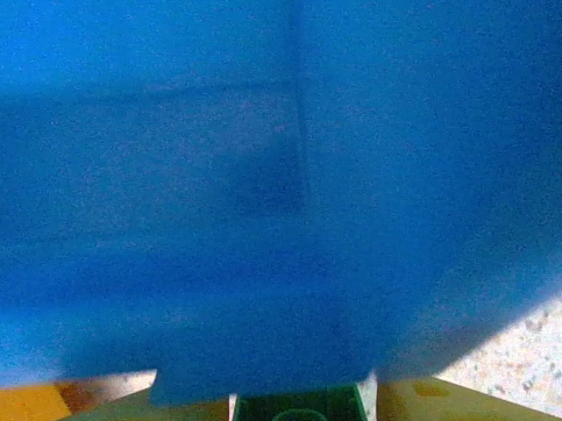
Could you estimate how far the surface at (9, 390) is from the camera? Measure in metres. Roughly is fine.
Depth: 0.10m.
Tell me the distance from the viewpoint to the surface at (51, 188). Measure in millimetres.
114mm, roughly.
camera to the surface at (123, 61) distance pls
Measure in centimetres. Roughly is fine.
I'd say 11cm.
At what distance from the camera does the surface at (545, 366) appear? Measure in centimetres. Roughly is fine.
The camera is 12cm from the surface at (545, 366).
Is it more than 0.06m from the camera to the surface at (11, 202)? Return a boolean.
True
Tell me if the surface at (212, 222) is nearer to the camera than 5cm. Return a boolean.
False
